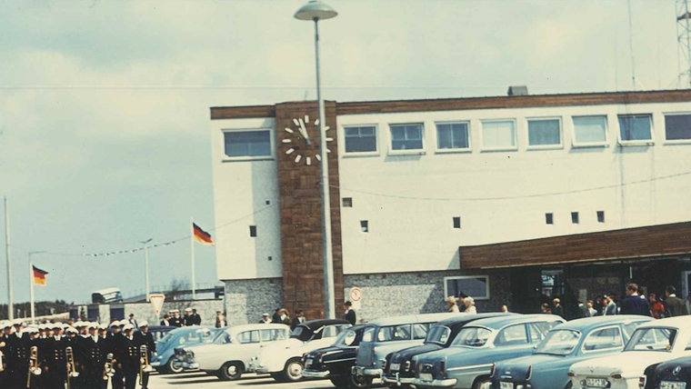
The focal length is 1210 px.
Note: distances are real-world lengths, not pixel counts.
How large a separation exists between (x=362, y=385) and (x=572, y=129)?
25615 millimetres

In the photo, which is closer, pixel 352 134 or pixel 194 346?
pixel 194 346

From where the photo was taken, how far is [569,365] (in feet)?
59.9

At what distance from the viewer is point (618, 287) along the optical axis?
3975 centimetres

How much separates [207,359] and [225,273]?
16.3 meters

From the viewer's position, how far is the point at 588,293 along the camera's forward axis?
41188 mm

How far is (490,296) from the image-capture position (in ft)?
156

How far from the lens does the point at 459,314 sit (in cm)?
2512

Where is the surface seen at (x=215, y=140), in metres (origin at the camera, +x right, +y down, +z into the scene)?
(-5.17, -2.14, 48.09)

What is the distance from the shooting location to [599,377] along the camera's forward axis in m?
16.6

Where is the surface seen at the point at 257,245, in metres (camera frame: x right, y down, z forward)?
(-3.46, 2.03, 47.97)

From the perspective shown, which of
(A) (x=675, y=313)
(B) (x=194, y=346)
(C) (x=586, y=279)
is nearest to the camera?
(A) (x=675, y=313)

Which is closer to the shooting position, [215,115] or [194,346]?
[194,346]

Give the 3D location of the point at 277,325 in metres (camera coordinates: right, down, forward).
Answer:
(-1.76, 3.42, 31.58)

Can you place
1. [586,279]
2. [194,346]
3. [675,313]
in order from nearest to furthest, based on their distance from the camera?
[675,313] < [194,346] < [586,279]

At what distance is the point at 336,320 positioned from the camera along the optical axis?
29.7 meters

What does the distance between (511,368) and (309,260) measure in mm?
29066

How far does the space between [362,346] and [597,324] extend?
7.20 m

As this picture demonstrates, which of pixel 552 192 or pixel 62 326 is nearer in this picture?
pixel 62 326

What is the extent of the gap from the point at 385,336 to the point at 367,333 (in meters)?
0.53

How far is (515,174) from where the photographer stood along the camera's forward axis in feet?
159

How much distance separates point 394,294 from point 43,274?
27.2m

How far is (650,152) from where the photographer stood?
48531 mm
